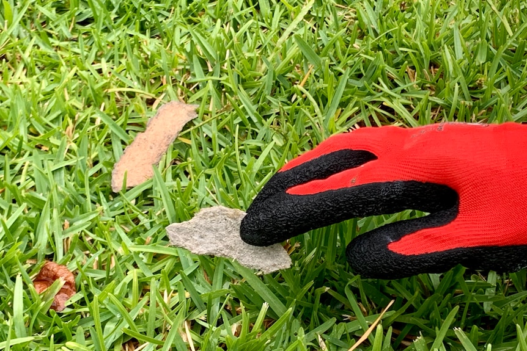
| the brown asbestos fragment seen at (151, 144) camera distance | 42.6 centimeters. |
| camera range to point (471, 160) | 30.6 centimeters. |
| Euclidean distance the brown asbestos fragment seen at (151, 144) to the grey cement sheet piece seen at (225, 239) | 8.2 centimeters. |
